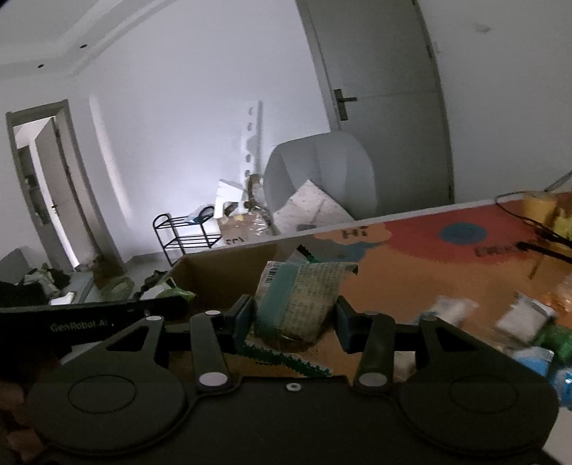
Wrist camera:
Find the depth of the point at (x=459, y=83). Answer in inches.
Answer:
48.0 in
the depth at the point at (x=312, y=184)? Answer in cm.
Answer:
112.6 cm
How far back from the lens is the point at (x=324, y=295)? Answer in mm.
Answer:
128 mm
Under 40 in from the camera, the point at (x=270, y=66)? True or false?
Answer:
false
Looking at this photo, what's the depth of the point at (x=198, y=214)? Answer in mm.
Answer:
1973 mm
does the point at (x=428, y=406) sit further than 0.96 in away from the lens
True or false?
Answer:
true
